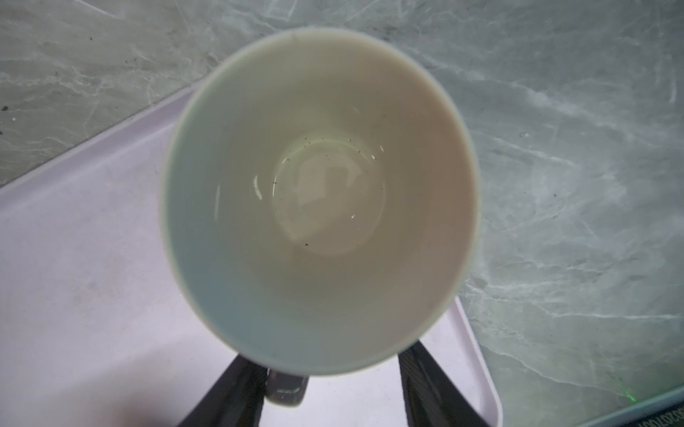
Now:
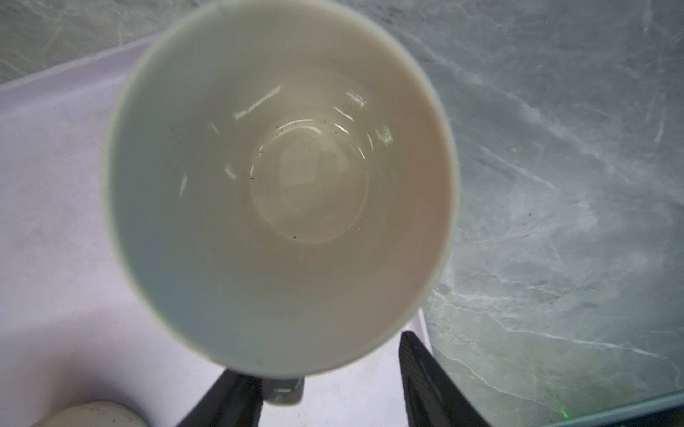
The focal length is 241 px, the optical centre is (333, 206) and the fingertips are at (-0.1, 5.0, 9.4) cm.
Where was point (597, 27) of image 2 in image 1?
[588, 6]
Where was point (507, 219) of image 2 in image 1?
[532, 203]
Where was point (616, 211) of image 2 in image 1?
[645, 178]
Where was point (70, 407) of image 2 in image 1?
out of view
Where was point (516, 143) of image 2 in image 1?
[528, 128]
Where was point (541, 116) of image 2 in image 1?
[548, 98]
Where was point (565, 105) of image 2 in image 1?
[570, 84]
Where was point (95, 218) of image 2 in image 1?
[142, 264]
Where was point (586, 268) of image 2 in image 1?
[624, 239]
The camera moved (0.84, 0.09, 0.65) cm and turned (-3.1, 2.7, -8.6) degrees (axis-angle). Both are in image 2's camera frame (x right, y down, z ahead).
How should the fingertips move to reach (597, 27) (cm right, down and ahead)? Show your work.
In image 1: (588, 6)
Lens distortion: small
Without the rotation = (588, 6) rotated by (3.1, -2.7, 8.6) degrees = (602, 34)
Disparity in y = 34 - 27 = 7 px, too small to triangulate
Estimated depth ≈ 13.6 cm
Right of the camera ≈ 15.0 cm
Down from the camera ≈ -9.5 cm
From the fingertips = (right, down, depth) - fingertips = (15.0, -9.5, 13.6) - (-0.1, 5.0, 9.4) = (15.1, -14.5, 4.2) cm
Would the fingertips close on that exact spot? no
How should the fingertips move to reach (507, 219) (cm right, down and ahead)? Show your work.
In image 1: (532, 203)
Lens distortion: small
Without the rotation = (532, 203) rotated by (3.1, -2.7, 8.6) degrees = (513, 218)
Disparity in x = 513 - 507 = 6 px, too small to triangulate
Estimated depth ≈ 15.2 cm
Right of the camera = (x - centre x) * depth / focal length = (507 - 333) * 15.2 / 241 = 11.0 cm
Down from the camera = (y - centre y) * depth / focal length = (219 - 206) * 15.2 / 241 = 0.8 cm
From the fingertips = (right, down, depth) - fingertips = (11.0, 0.8, 15.2) - (-0.1, 5.0, 9.4) = (11.1, -4.2, 5.8) cm
Would the fingertips close on that exact spot? no
